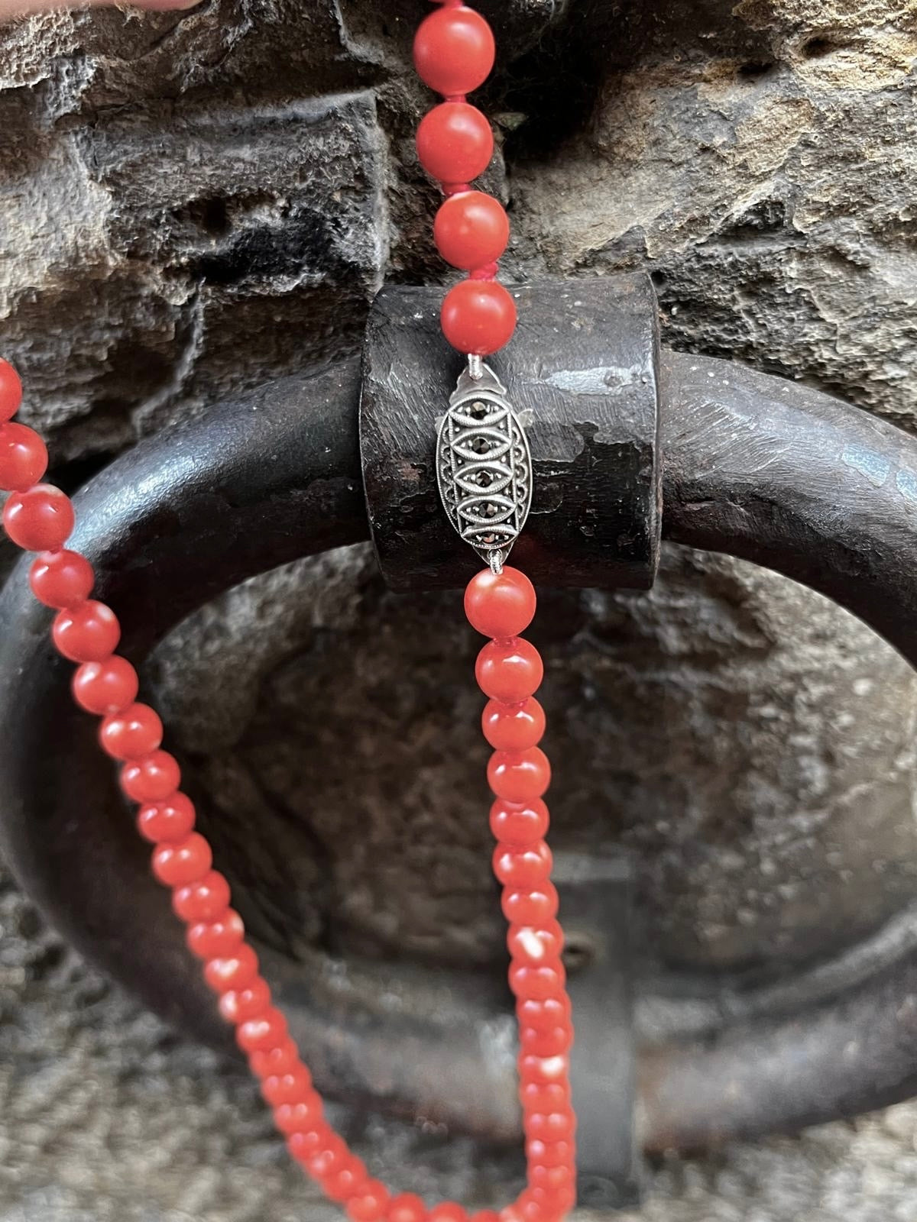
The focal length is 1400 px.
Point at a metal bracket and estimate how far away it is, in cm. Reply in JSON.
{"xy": [601, 1024], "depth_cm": 17.7}
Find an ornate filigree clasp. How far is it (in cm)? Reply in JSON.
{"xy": [483, 464], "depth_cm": 12.2}
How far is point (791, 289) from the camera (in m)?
0.147
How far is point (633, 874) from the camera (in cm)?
18.5
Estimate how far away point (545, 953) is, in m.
0.155
